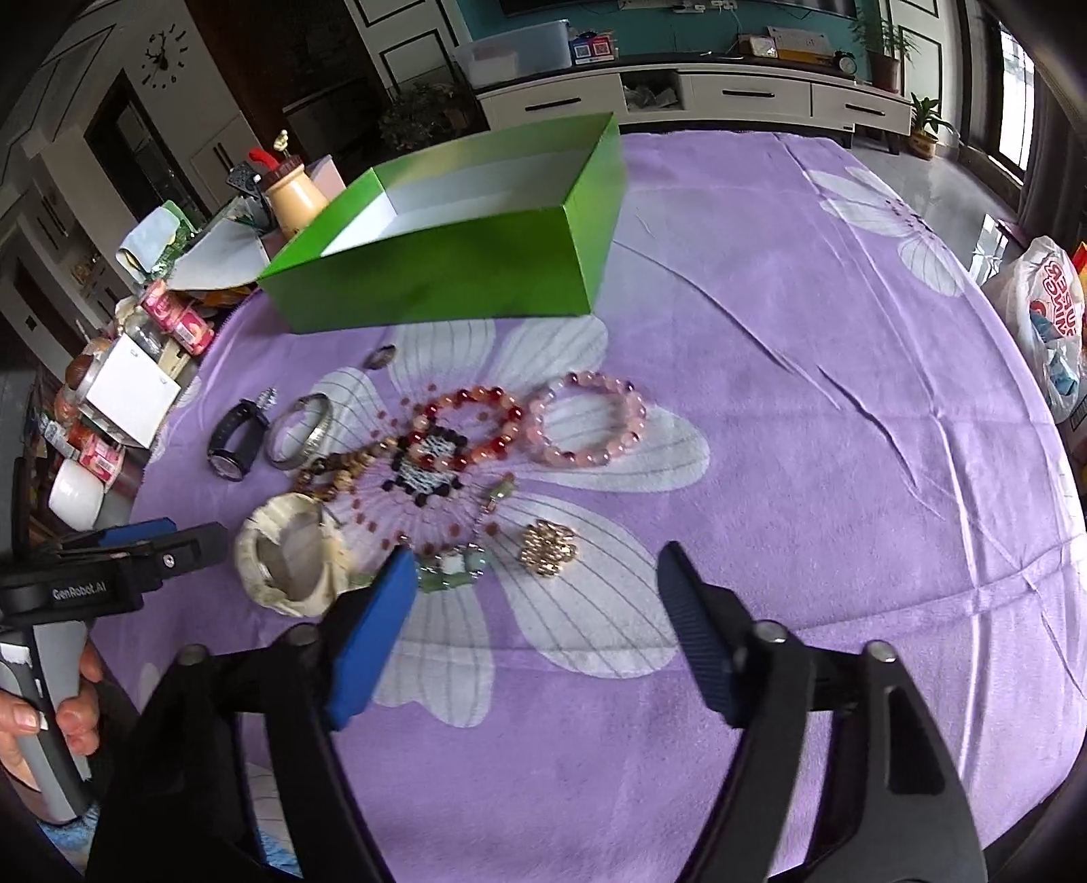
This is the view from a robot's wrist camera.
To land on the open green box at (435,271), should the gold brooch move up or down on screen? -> up
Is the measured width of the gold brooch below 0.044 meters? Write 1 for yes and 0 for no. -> 1
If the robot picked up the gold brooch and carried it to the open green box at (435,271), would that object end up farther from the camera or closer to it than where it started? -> farther
